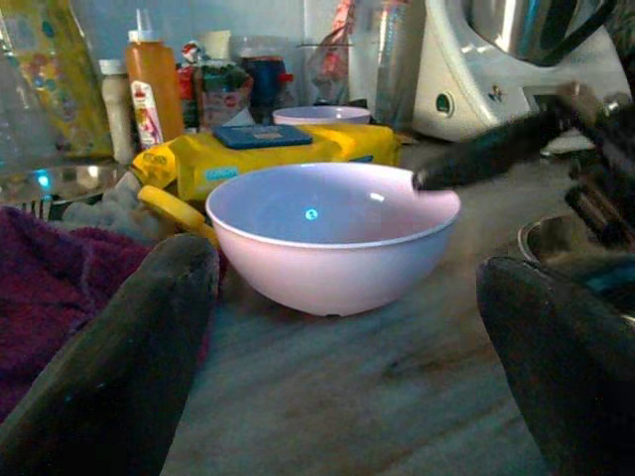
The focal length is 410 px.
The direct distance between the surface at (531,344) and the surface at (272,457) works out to 0.114 meters.
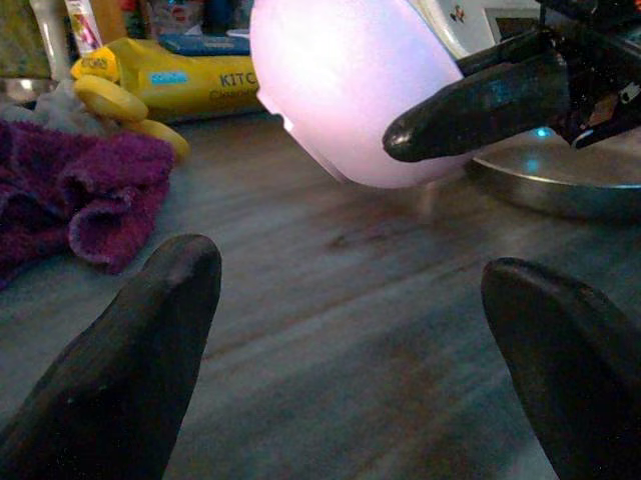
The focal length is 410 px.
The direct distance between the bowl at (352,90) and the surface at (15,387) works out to 0.152 meters.
